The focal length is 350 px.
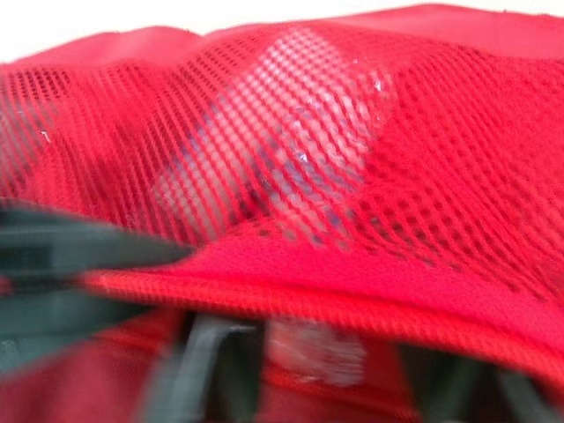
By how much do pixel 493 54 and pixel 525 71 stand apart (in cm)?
1.2

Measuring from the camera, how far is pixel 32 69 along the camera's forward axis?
0.493 ft

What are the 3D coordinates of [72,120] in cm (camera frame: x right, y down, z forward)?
(-8.2, -3.6, 13.2)

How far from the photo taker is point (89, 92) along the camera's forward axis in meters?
0.140

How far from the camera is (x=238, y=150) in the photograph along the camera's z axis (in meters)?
0.107

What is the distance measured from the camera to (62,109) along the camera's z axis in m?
0.136

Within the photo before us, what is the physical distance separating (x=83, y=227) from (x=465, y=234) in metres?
0.082

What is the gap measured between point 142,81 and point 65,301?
10.5cm

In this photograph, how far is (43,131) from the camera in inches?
5.15

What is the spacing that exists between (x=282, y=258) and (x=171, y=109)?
9.3 cm

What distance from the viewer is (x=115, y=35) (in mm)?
167

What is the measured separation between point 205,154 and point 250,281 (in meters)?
0.066

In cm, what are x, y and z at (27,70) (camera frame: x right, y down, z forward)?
(-11.3, -6.3, 15.0)

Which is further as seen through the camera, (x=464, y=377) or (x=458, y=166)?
(x=458, y=166)

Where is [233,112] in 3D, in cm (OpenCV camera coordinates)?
(-1.7, -3.4, 11.5)

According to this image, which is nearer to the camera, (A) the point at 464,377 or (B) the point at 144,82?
(A) the point at 464,377

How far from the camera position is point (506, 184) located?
0.089 m

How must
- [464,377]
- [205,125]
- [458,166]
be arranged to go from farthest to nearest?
[205,125], [458,166], [464,377]

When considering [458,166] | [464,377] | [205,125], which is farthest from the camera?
[205,125]

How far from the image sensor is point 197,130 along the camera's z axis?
0.120 m

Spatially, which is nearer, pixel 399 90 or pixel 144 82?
pixel 399 90

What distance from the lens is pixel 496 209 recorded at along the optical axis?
84mm

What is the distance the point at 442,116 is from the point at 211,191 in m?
0.074
